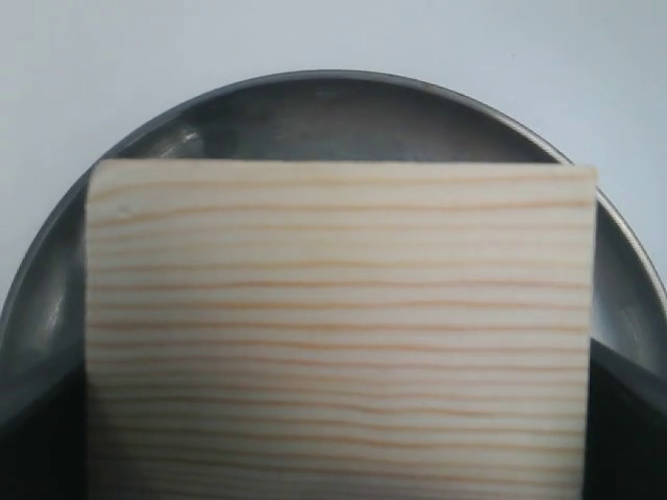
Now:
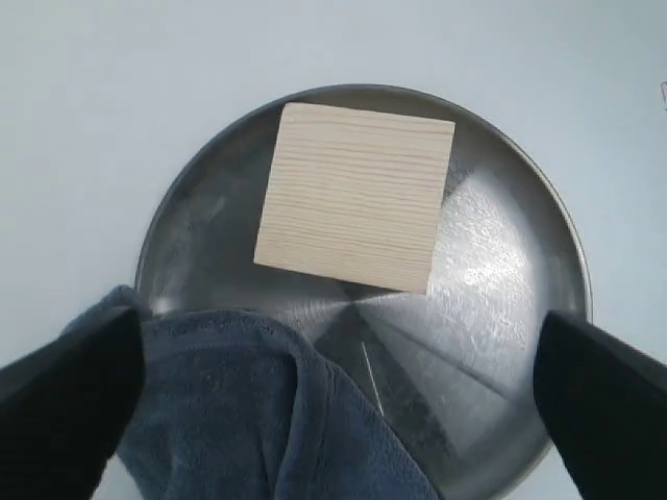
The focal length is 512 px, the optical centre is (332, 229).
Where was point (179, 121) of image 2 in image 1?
[70, 119]
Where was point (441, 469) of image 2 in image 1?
out of view
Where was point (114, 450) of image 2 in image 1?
on the gripper
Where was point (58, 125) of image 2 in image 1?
out of view
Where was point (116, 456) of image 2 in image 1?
on the gripper
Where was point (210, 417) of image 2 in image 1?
out of view
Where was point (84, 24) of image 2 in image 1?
out of view
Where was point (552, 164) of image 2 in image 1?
[624, 196]
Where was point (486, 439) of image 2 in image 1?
out of view
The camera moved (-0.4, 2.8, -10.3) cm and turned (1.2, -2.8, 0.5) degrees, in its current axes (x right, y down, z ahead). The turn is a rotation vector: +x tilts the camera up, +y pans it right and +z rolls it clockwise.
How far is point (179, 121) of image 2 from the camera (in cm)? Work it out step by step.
In image 1: (70, 119)
Lens distortion: small
Corrected for the turn = (70, 119) rotated by (-1.2, 2.8, -0.5) degrees = (101, 135)
Parallax in x = 101 - 179 = -78 px
Pixels from centre = 101 - 332 = -231 px
Depth = (focal length · move right - pixels from centre · move ahead) / parallax = (512 · (-0.4) - (-231) · (-10.3)) / (-78) = (-204.8 - 2379.3) / (-78) = -2584.1 / (-78) = 33.1 cm
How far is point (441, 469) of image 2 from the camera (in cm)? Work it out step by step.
In image 1: out of view, so can't triangulate
Depth ≈ 29.4 cm
